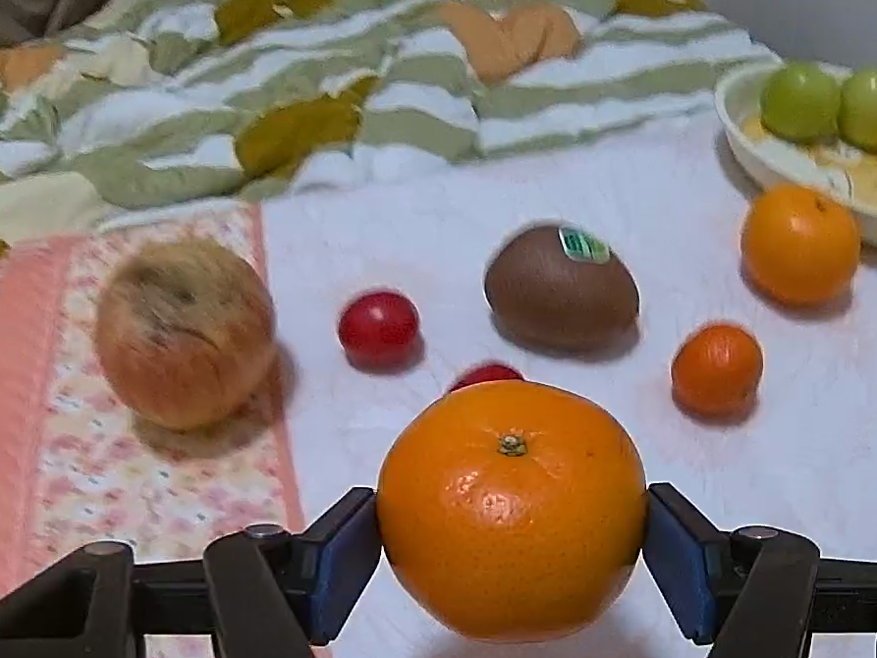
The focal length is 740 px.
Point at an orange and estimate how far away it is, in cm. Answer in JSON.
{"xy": [511, 495], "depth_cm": 12.9}
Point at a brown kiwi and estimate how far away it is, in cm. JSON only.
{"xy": [560, 292], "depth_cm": 28.9}
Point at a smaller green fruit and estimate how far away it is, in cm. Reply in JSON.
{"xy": [799, 101], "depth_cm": 42.2}
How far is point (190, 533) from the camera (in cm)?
23.8
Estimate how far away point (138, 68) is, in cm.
92.5
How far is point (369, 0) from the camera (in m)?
1.088
